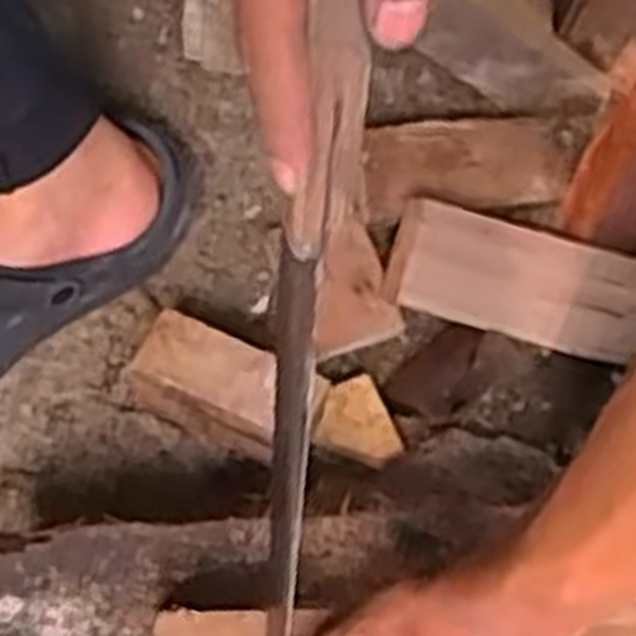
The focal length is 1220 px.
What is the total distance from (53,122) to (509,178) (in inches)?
10.85

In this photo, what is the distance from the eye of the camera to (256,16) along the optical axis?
0.331m

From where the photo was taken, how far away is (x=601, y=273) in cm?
69.4

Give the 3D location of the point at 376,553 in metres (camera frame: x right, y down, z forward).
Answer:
(0.027, 0.111, 0.567)

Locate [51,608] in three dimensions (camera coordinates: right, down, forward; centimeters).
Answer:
(-11.8, 12.9, 52.6)

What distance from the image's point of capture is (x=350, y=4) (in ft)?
1.137

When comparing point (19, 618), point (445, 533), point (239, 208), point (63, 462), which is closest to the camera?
point (19, 618)

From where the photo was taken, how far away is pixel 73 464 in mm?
665

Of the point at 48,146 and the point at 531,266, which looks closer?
the point at 48,146

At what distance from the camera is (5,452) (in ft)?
2.198

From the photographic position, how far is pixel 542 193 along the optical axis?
721 millimetres

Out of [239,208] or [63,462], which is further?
[239,208]

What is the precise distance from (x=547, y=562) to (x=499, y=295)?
274 mm

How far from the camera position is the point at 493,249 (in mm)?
675

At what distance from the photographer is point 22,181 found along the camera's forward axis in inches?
22.62

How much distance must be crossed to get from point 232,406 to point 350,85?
29.7cm

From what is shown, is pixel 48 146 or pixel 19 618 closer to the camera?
pixel 19 618

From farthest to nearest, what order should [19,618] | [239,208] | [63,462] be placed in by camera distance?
[239,208] > [63,462] > [19,618]

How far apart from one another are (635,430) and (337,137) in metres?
0.120

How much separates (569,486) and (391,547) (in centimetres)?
18.8

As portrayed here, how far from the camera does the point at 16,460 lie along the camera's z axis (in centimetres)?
66.7

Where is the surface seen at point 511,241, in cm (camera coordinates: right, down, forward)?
(10.5, -4.1, 68.0)

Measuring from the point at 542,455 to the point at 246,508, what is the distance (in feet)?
0.557
